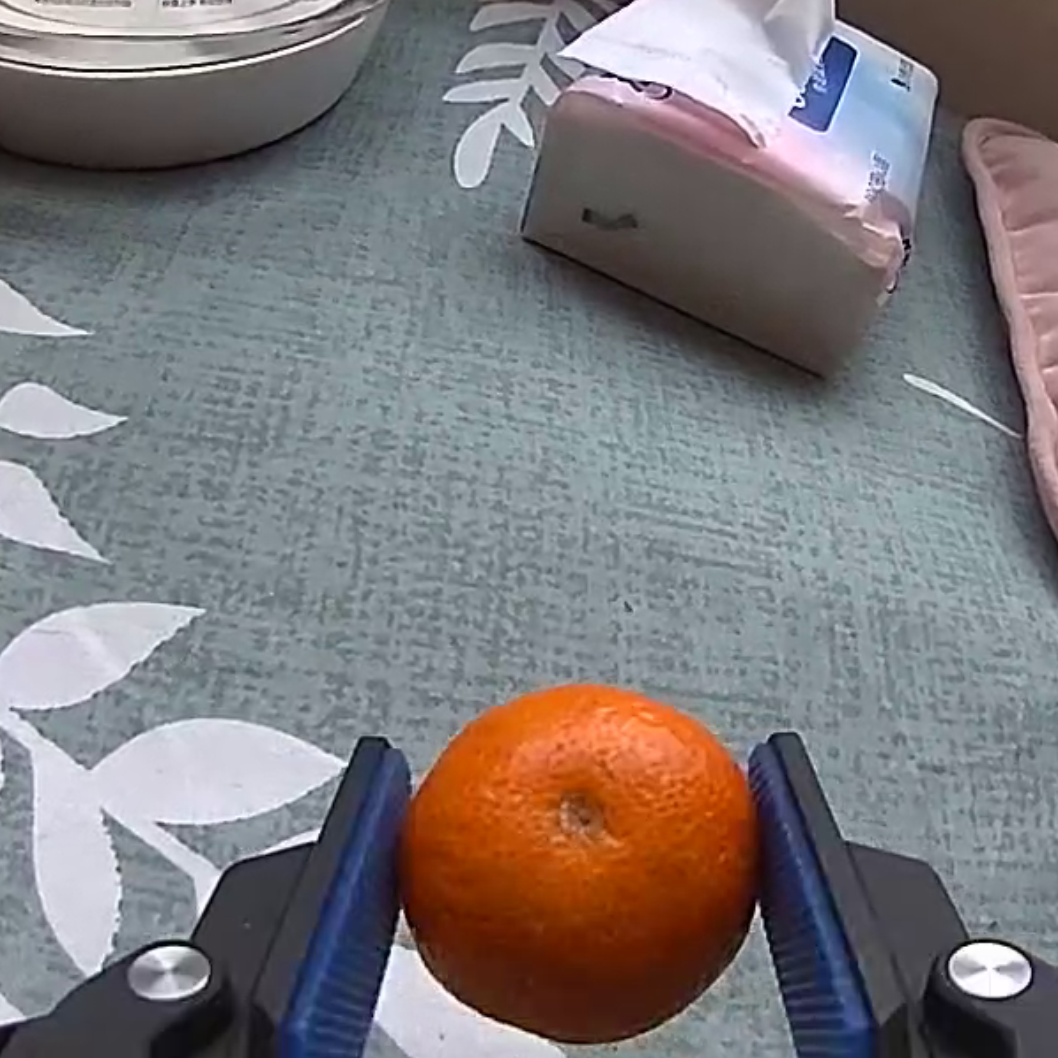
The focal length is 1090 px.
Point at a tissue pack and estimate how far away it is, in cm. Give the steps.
Location: (770, 225)
Edges: (577, 80), (911, 236)
Apparent size = sqrt((911 - 577)^2 + (236 - 80)^2) = 369 px
Real size ≈ 9.0 cm
Distance = focal length * real size / apparent size = 1090 * 9.0 / 369 = 26.6 cm
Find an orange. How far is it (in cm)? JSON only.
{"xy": [584, 823], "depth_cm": 10.2}
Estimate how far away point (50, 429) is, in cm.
19.2
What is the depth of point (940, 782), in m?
0.194
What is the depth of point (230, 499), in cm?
19.4
